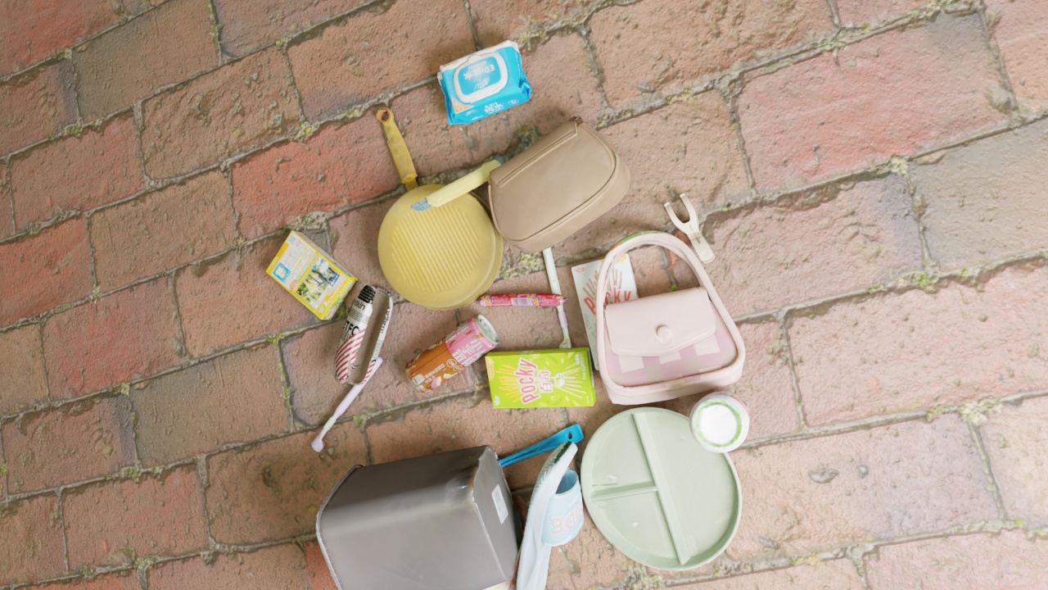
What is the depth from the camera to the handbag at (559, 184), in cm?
109.4
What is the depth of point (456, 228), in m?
1.149
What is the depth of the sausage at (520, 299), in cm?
113.0
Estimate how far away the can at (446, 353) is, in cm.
115.2
